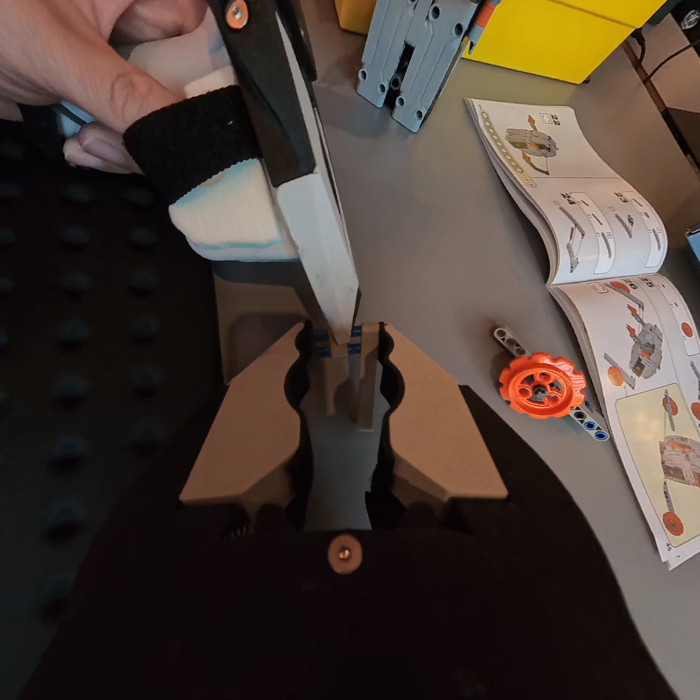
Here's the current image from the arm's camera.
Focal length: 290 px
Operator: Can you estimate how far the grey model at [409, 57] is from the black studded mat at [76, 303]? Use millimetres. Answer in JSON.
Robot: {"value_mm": 247}
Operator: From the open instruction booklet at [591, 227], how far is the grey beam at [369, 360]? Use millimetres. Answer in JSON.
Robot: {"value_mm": 210}
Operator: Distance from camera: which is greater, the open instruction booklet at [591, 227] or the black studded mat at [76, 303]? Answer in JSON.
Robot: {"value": "open instruction booklet"}
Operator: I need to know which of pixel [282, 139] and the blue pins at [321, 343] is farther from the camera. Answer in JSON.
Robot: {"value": "blue pins at [321, 343]"}
